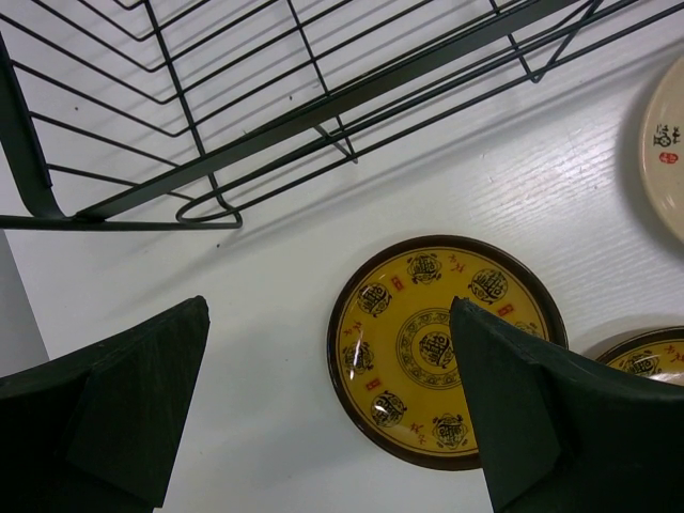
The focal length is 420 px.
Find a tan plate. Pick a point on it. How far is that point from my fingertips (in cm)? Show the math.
Where the fingertips would meet: at (327, 309), depth ≈ 14.9 cm
Tan plate: at (392, 366), depth ≈ 28.9 cm
Ahead = object depth - fingertip depth = 28.9 - 14.9 = 14.0 cm
Right of the fingertips ≈ 3.9 cm
Down from the fingertips ≈ 5.7 cm
Distance = sqrt(ahead^2 + right^2 + down^2) = sqrt(14.0^2 + 3.9^2 + 5.7^2) = 15.6 cm
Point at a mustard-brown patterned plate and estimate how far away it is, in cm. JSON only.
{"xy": [652, 355], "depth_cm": 24.8}
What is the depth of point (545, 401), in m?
0.079
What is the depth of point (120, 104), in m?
0.340
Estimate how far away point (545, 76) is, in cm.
26.8
